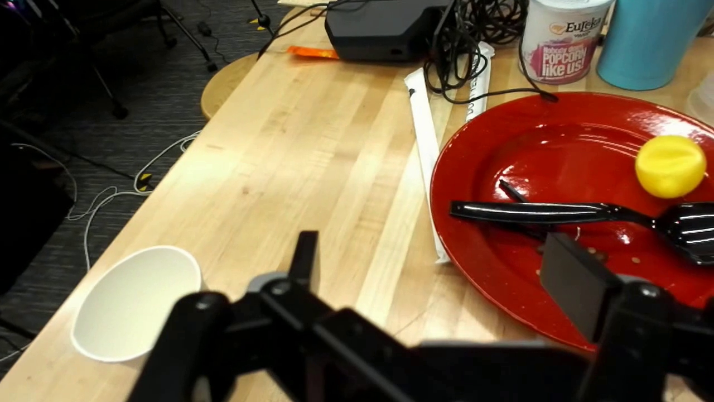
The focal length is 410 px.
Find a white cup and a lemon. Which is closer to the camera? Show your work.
White cup: pixel (136, 301), depth ~ 26.5 cm
Lemon: pixel (669, 166), depth ~ 33.0 cm
Comparison: 26.5 < 33.0
Answer: white cup
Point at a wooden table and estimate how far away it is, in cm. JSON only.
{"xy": [312, 156], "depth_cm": 45.3}
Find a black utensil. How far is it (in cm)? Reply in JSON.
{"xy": [558, 213], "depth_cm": 33.1}
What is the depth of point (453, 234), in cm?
34.2
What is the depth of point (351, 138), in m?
0.465
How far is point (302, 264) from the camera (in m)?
0.128
